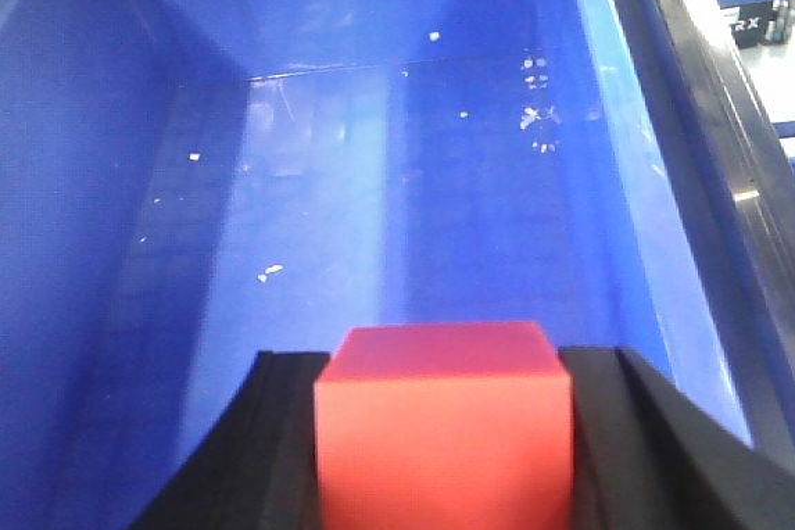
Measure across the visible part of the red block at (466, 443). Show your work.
Actual size ≈ 3.4 cm
Edge pixels: (317, 443), (570, 443)
Size in the image = 570 - 317 = 253 px
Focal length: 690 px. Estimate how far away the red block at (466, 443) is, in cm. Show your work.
Distance = focal length · actual size / size in the image = 690 · 3.4 / 253 = 9.3 cm
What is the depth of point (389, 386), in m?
0.090
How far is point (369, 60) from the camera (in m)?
0.589
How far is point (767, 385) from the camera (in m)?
0.391
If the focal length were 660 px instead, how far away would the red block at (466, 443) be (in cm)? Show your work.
Distance = focal length · actual size / size in the image = 660 · 3.4 / 253 = 8.9 cm
